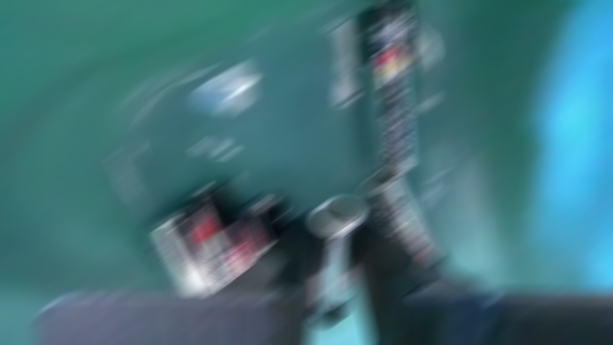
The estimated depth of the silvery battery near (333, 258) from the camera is 9.0 centimetres.
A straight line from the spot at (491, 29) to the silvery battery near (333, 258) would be 8.6 centimetres long.
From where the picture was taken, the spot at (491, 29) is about 9.6 centimetres away.
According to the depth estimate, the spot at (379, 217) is 10.9 centimetres from the camera.
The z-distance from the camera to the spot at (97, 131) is 9.9 centimetres.
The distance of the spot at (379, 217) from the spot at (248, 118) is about 5.6 centimetres.
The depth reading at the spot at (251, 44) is 9.3 centimetres.
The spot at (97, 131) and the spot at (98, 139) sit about 0.3 centimetres from each other.
